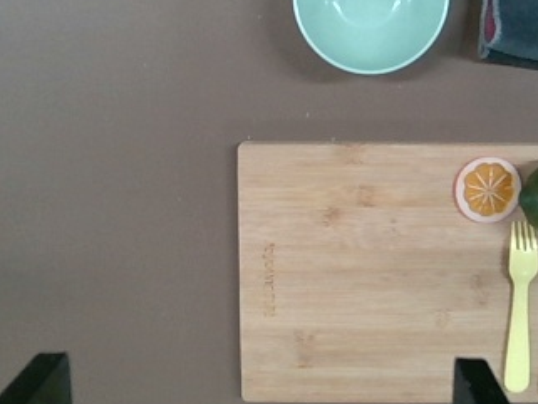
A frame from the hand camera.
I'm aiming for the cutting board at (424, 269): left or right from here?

right

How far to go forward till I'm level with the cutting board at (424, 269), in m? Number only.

0.399

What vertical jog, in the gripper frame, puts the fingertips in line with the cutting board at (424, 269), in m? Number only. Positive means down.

0.104

